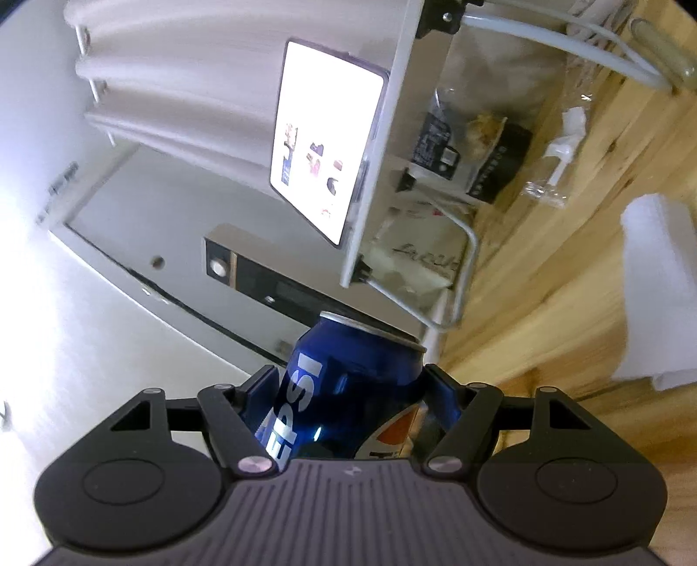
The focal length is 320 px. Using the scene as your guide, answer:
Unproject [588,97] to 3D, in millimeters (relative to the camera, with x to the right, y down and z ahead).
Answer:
(292, -241, 258)

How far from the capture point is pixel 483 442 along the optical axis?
6.4 cm

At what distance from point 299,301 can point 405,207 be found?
1.296ft

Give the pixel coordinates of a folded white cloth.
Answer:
[658,287]

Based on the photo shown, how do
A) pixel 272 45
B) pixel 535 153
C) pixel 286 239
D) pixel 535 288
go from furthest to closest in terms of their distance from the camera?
1. pixel 286 239
2. pixel 272 45
3. pixel 535 153
4. pixel 535 288

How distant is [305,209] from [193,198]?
722 mm

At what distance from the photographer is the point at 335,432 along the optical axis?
0.107 meters

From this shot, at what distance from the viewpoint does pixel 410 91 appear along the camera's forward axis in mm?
245

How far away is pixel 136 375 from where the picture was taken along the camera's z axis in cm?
73.4

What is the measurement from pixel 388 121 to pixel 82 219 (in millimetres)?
1258

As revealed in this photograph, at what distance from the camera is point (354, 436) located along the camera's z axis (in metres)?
0.108

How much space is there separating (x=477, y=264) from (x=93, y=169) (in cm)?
151.1

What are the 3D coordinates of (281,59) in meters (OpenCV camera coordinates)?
(-0.155, -0.529, 0.577)

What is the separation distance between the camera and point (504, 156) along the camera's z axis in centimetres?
52.3

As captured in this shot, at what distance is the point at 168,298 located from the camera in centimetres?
82.6

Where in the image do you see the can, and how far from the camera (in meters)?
(348, 382), 0.108 meters

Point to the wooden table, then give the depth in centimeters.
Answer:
(544, 304), 26.8 centimeters

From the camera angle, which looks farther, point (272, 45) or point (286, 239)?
point (286, 239)

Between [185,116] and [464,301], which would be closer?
[464,301]

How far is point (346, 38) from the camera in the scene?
1.601 feet
